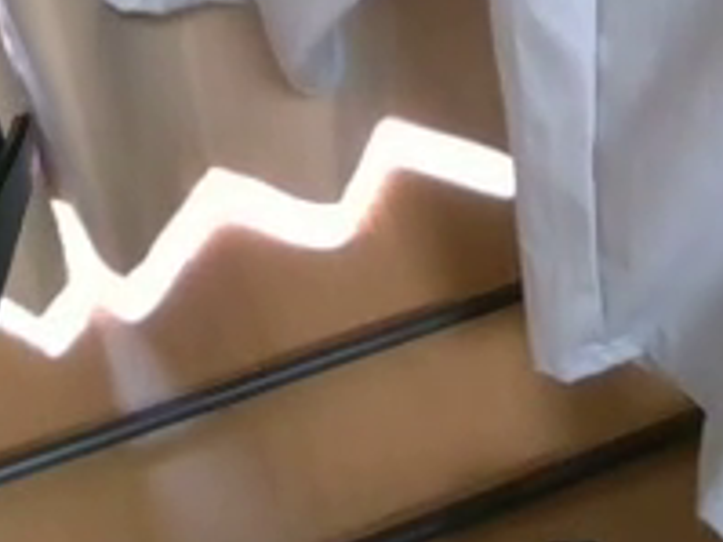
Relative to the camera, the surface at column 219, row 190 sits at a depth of 1024mm.
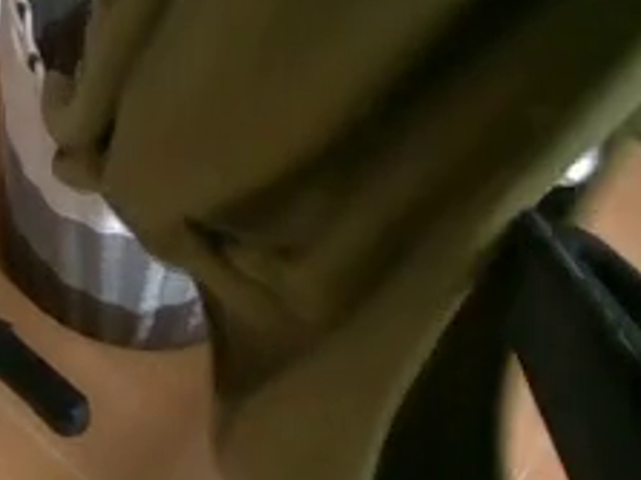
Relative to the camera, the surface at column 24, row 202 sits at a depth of 756mm.
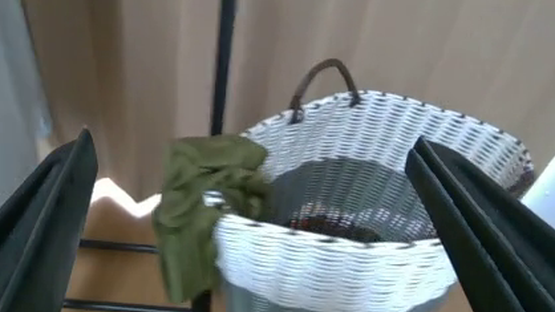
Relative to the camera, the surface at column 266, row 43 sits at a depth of 880mm.
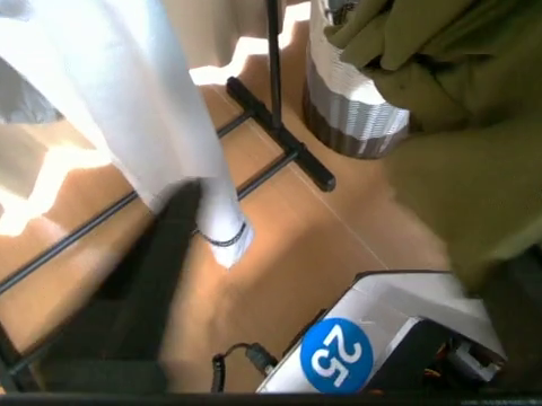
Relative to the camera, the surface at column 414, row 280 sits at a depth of 546mm.
